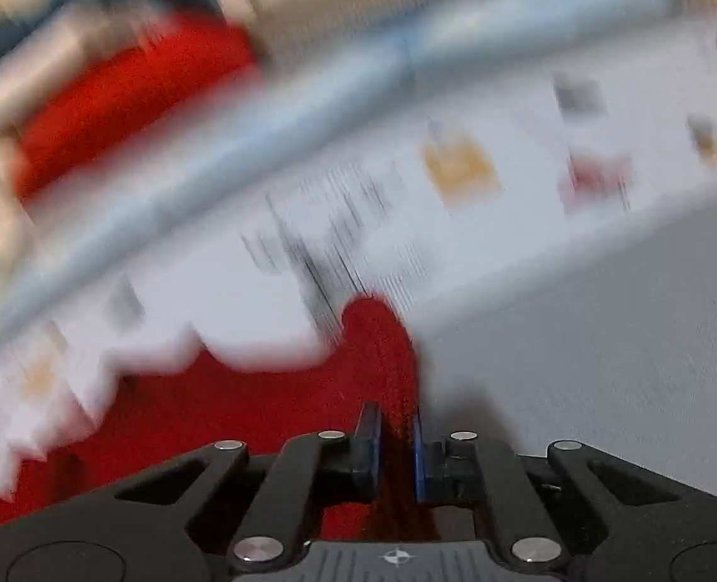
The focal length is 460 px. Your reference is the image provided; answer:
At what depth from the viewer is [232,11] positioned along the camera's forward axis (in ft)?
3.769

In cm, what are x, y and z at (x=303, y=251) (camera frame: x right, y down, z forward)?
(-5.8, -4.1, 49.3)

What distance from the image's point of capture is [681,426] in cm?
21.3

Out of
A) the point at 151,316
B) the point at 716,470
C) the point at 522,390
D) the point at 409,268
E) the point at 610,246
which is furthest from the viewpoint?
the point at 151,316

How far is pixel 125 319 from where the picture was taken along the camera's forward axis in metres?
0.575

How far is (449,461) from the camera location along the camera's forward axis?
94mm

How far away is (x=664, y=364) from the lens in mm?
243

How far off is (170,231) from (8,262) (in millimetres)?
489

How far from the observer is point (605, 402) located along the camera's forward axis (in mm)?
247

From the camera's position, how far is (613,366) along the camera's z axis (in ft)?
0.852

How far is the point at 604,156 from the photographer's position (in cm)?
39.4

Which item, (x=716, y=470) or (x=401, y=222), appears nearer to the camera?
(x=716, y=470)

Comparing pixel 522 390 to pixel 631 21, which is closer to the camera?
pixel 522 390

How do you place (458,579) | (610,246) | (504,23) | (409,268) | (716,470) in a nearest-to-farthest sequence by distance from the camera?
1. (458,579)
2. (716,470)
3. (610,246)
4. (409,268)
5. (504,23)

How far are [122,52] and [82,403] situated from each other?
28.76 inches

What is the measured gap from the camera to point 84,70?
79.9cm

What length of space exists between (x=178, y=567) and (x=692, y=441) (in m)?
0.261

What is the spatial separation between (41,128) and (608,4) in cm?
114.8

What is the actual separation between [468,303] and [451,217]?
0.110 metres

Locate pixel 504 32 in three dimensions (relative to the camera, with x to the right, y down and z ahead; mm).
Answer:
(221, -410, 643)

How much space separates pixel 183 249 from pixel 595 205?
51.8 centimetres

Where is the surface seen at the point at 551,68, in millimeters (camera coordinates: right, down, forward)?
(256, -307, 559)

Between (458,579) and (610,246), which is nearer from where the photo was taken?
(458,579)
